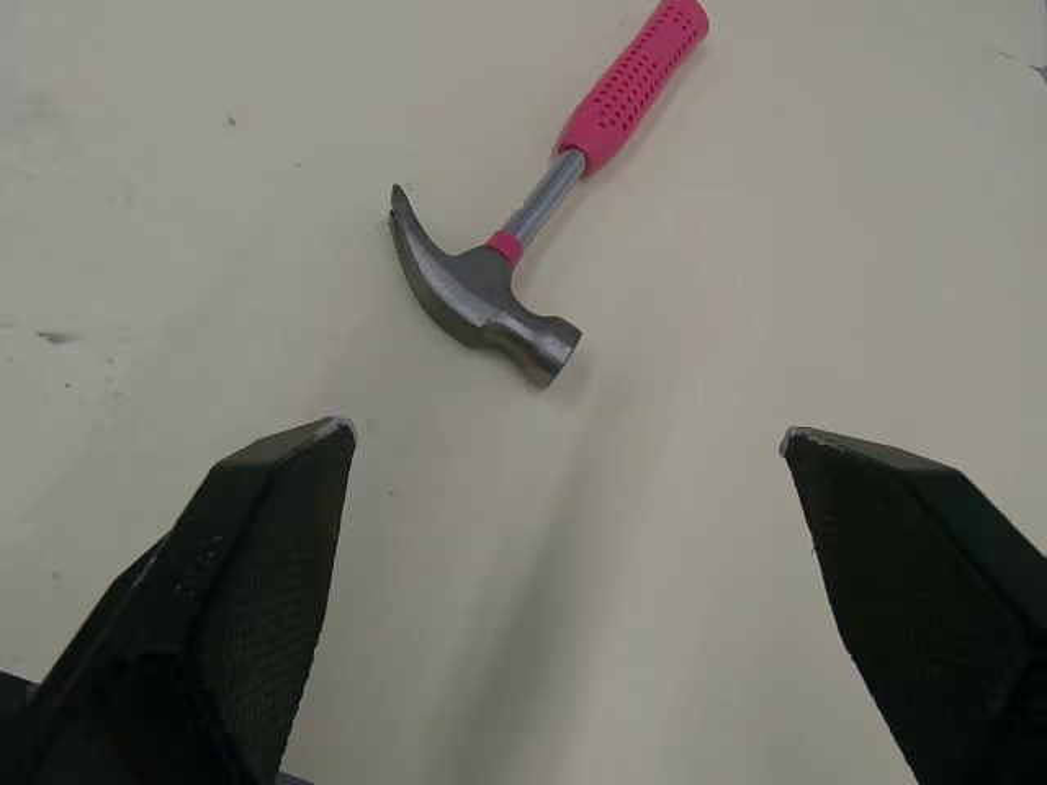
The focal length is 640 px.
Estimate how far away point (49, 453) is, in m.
0.158
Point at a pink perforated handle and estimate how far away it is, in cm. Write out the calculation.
Pixel: (615, 105)
Edge pixels: (612, 64), (655, 97)
Span in the image = sqrt((655 - 612)^2 + (97 - 64)^2) = 54 px
Real span: about 2.0 cm
Distance = focal length * real span / span in the image = 640 * 2.0 / 54 = 23.7 cm
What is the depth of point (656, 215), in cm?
23.2
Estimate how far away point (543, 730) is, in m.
0.158
